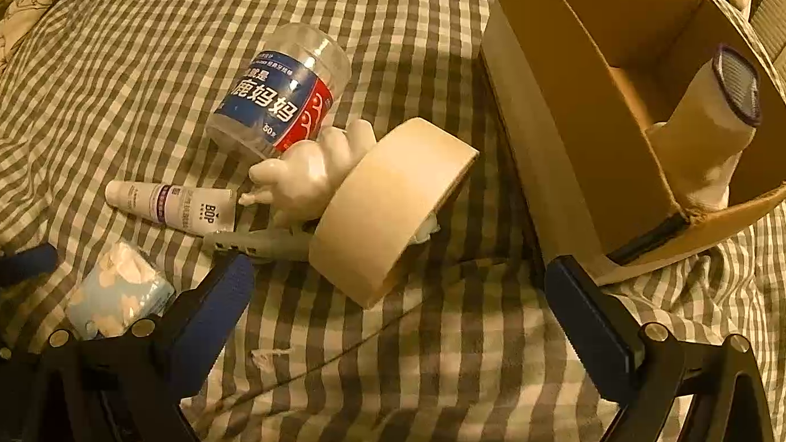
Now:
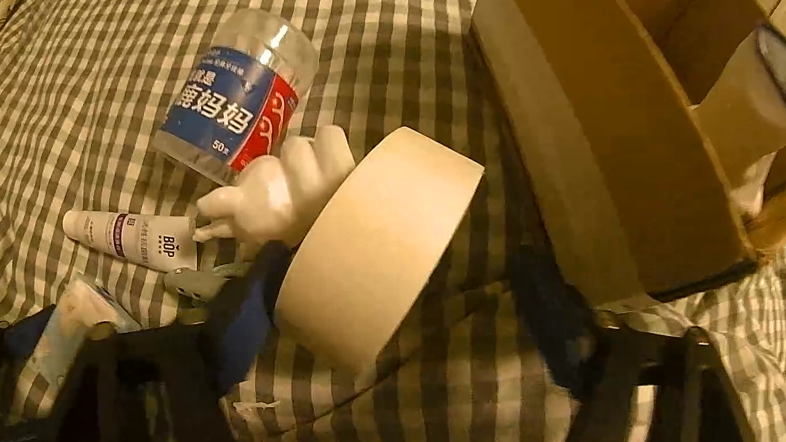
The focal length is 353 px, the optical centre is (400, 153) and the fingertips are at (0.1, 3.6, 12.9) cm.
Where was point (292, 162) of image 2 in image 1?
[329, 144]
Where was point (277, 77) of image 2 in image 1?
[318, 80]
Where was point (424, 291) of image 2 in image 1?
[426, 255]
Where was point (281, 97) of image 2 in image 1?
[320, 97]
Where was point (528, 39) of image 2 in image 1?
[522, 62]
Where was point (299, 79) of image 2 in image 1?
[334, 84]
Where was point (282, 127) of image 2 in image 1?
[318, 122]
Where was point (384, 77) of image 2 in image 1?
[404, 89]
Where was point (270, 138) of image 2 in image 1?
[309, 129]
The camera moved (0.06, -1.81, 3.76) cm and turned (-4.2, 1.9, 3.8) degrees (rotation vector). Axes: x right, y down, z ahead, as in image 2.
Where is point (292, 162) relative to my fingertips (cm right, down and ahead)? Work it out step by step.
In image 1: (329, 144)
Lens distortion: small
Corrected for the turn = (329, 144) rotated by (4.2, -1.9, -3.8) degrees = (315, 123)
Shift in y = 123 - 162 = -39 px
Pixels from centre = 123 - 153 = -30 px
Depth = (focal length * move down - pixels from centre * move ahead) / shift = (353 * (-1.81) - (-30) * 3.76) / (-39) = (-638.93 - (-112.8)) / (-39) = -526.13 / (-39) = 13.5 cm
Right of the camera ≈ -4.3 cm
Down from the camera ≈ 0.4 cm
From the fingertips = (right, down, depth) - fingertips = (-4.3, 0.4, 13.5) - (0.1, 3.6, 12.9) = (-4.4, -3.2, 0.6) cm
If I closed now, would that point be between the fingertips? no
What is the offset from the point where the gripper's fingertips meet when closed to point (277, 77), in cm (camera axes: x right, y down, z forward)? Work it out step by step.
In image 1: (318, 80)
Lens distortion: too large to triangulate
Depth ≈ 16.1 cm
Right of the camera ≈ -6.0 cm
Down from the camera ≈ -3.7 cm
From the fingertips = (right, down, depth) - fingertips = (-6.0, -3.7, 16.1) - (0.1, 3.6, 12.9) = (-6.1, -7.3, 3.2) cm
If I closed now, would that point be between the fingertips? no
